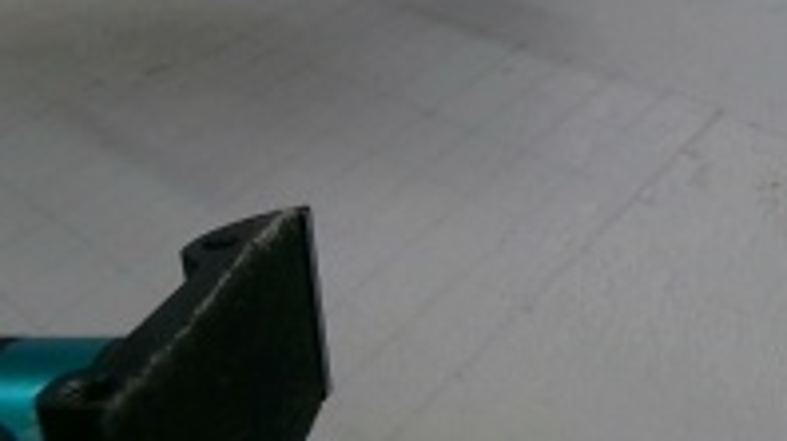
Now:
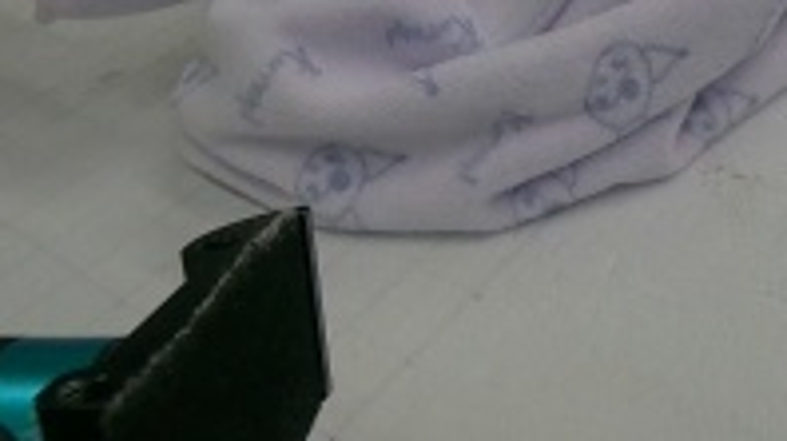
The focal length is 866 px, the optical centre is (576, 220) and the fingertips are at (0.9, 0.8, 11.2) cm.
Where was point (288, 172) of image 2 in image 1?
[337, 174]
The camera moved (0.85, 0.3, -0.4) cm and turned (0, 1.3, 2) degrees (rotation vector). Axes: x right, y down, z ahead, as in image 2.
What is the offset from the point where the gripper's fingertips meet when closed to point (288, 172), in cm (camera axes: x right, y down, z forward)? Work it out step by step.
Match in image 1: (337, 174)
Lens distortion: small
With the camera's turn undone = (337, 174) rotated by (0, -1.3, -2) degrees = (314, 182)
Disparity in x = 314 - 288 = 26 px
Pixels from centre = 314 - 576 = -262 px
Depth = (focal length * move right - pixels from centre * move ahead) / disparity = (866 * 0.85 - (-262) * (-0.4)) / 26 = (736.1 - 104.8) / 26 = 631.3 / 26 = 24.3 cm
Right of the camera = (x - centre x) * depth / focal length = (288 - 576) * 24.3 / 866 = -8.1 cm
Down from the camera = (y - centre y) * depth / focal length = (172 - 220) * 24.3 / 866 = -1.3 cm
Offset = (right, down, depth) - fingertips = (-8.1, -1.3, 24.3) - (0.9, 0.8, 11.2) = (-9.0, -2.1, 13.1) cm
Would closing now pinch that exact spot? no
